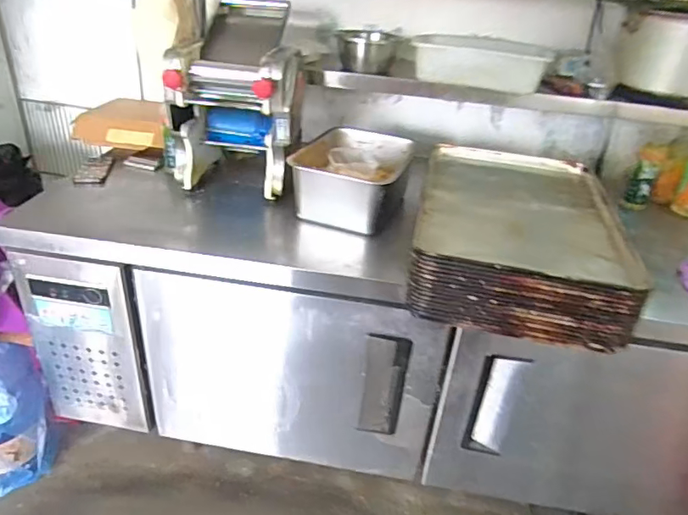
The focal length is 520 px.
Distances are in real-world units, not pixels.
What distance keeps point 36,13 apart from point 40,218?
802mm

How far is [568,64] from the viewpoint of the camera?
4.865 feet

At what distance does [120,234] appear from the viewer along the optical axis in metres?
1.451

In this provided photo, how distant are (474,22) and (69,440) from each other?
5.806 feet

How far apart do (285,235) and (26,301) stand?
0.675 metres

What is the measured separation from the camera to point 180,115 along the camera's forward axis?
1.269 metres

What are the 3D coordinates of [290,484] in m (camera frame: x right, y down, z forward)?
(-0.160, 0.681, 1.545)

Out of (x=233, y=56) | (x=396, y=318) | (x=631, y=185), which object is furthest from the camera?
(x=631, y=185)

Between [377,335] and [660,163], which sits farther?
[660,163]

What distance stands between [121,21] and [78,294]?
94.5 centimetres

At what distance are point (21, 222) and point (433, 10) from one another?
1.292 m

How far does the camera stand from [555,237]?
114.4 cm

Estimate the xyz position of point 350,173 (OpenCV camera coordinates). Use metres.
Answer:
(0.014, -0.186, 1.141)

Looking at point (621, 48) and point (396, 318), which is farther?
point (621, 48)

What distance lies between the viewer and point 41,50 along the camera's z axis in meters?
1.754

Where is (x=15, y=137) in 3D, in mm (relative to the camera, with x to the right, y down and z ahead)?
(-1236, -451, 1925)

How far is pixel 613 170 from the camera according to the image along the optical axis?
68.26 inches

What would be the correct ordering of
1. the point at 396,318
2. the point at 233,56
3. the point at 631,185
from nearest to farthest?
1. the point at 396,318
2. the point at 233,56
3. the point at 631,185

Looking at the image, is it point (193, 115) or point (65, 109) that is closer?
point (193, 115)

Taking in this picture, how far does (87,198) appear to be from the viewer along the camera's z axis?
139.6cm

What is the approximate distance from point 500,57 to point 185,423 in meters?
1.304

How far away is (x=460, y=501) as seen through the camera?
1.594m

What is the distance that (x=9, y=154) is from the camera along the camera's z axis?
1.688 metres
